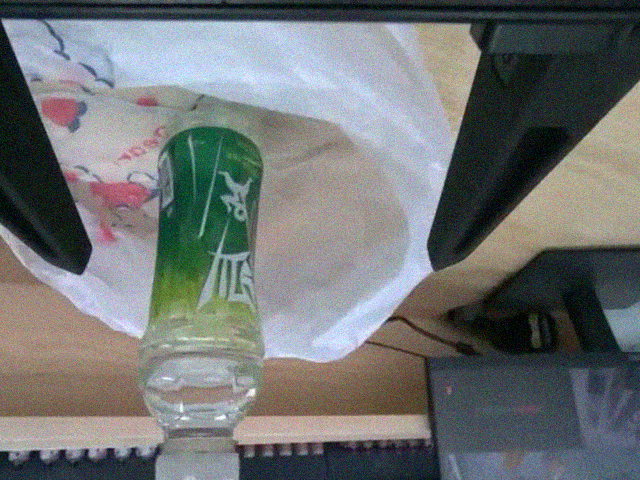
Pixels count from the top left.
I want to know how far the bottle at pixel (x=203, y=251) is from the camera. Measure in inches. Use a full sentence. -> Looking through the camera, the bottle at pixel (x=203, y=251) is about 9.1 in away.
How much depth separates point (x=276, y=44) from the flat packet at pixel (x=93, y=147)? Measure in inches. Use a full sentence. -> How much farther the flat packet at pixel (x=93, y=147) is than point (x=276, y=44) from the camera: 4.3 in.
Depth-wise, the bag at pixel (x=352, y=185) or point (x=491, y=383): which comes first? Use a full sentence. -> Looking at the bag at pixel (x=352, y=185) and point (x=491, y=383), the camera sits closer to the bag at pixel (x=352, y=185).
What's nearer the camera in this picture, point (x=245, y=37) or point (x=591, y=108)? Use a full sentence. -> Between point (x=245, y=37) and point (x=591, y=108), the one that comes first in depth is point (x=591, y=108).
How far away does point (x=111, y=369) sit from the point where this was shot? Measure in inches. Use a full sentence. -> Point (x=111, y=369) appears at a camera distance of 19.0 in.
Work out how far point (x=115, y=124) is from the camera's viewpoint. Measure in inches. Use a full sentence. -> Seen from the camera, point (x=115, y=124) lies at a depth of 11.2 in.
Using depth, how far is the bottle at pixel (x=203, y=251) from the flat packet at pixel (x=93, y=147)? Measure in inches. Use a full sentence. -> The estimated distance from the flat packet at pixel (x=93, y=147) to the bottle at pixel (x=203, y=251) is 5.5 in.
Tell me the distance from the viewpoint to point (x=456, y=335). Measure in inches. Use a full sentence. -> Point (x=456, y=335) sits 27.4 in from the camera.
